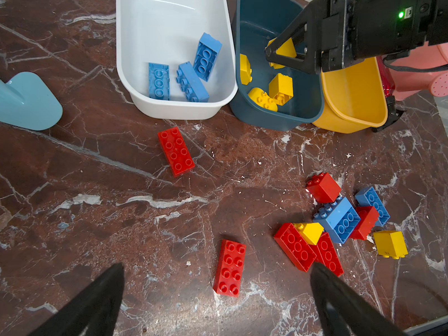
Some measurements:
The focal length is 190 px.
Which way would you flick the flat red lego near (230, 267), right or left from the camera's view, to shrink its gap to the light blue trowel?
Left.
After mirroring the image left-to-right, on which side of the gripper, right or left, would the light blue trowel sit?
Right.
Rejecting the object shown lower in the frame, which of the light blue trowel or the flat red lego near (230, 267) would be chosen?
The light blue trowel.
